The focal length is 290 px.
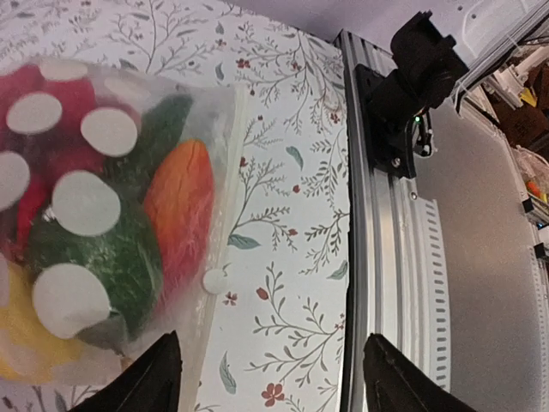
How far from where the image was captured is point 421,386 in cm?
5.8

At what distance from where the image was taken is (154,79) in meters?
0.268

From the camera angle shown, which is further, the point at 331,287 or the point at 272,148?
the point at 272,148

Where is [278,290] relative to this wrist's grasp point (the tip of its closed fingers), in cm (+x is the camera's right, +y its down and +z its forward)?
(0.5, 1.8, 13.0)

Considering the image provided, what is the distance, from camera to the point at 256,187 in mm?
257

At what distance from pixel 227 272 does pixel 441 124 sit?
45.8cm

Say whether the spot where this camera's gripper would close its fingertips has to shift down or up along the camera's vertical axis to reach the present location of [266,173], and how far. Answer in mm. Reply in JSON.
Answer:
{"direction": "up", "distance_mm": 78}

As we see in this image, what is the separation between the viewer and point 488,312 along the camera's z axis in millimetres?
309

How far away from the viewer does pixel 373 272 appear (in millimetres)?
264

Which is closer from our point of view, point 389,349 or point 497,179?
point 389,349

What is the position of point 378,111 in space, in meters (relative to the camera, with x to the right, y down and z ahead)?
(0.137, -0.117, 0.347)

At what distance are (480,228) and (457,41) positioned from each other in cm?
28.6

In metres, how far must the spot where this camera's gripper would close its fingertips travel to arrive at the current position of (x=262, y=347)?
0.120

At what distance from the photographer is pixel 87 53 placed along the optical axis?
24.9 cm

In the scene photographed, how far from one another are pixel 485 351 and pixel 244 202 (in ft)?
1.186

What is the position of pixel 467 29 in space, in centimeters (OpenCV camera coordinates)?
(19.8, -17.5, 21.5)

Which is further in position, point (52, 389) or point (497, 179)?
point (497, 179)

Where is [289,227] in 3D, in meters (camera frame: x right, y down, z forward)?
(0.015, 0.022, 0.252)

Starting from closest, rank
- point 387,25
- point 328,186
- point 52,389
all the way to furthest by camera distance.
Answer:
point 52,389
point 328,186
point 387,25

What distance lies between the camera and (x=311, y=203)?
272 millimetres

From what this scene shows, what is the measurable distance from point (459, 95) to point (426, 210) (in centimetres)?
37.1

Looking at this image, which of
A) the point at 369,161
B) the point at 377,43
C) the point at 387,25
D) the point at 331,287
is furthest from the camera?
the point at 377,43

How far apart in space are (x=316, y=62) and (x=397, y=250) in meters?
0.277

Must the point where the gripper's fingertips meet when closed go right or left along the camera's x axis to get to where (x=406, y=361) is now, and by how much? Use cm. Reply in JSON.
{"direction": "right", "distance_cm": 3.9}

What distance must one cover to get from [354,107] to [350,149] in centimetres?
7.1

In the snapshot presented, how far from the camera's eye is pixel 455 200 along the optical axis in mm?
371

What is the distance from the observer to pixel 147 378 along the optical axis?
0.065 m
